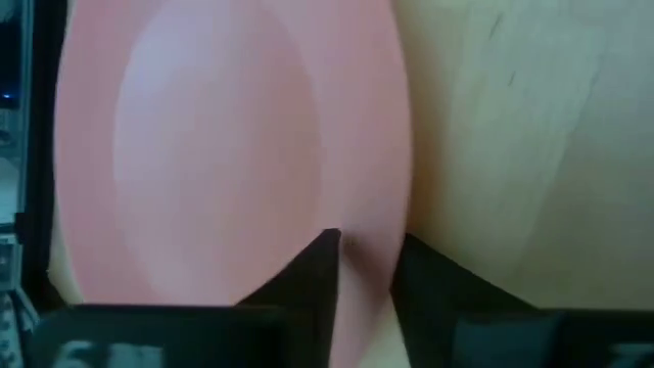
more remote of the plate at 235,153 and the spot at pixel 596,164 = plate at 235,153
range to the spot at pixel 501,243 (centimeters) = 9.5
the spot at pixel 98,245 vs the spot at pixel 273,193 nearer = spot at pixel 273,193
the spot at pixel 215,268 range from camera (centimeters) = 15.8
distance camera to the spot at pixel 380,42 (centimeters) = 9.8
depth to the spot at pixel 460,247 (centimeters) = 10.0
